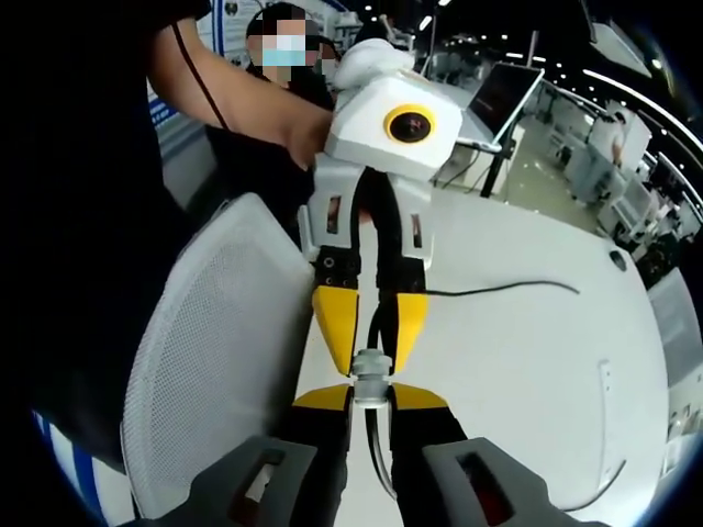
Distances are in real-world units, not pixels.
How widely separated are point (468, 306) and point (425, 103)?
12.78 inches

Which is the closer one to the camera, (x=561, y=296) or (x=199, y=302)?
(x=199, y=302)

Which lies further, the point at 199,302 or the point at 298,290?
the point at 298,290

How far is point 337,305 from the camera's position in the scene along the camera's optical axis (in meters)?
0.12

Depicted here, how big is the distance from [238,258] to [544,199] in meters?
2.99

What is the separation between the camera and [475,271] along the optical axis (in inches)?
15.42

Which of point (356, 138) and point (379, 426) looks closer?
point (356, 138)

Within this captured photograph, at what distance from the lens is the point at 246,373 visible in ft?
0.86

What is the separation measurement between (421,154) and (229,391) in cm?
32.0

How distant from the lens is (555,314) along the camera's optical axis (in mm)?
336

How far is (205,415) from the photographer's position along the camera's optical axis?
184 mm

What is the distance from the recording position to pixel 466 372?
0.933 ft

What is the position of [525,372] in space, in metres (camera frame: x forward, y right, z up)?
(0.276, 0.258, -0.158)

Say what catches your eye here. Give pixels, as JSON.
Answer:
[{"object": "mesh chair", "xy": [213, 361]}]

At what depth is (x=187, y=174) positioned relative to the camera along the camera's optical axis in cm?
107.0

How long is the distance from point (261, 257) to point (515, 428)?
450 mm

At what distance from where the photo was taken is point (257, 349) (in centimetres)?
28.7

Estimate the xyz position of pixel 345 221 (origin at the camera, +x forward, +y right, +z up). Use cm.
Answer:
(12.7, -0.9, 2.9)
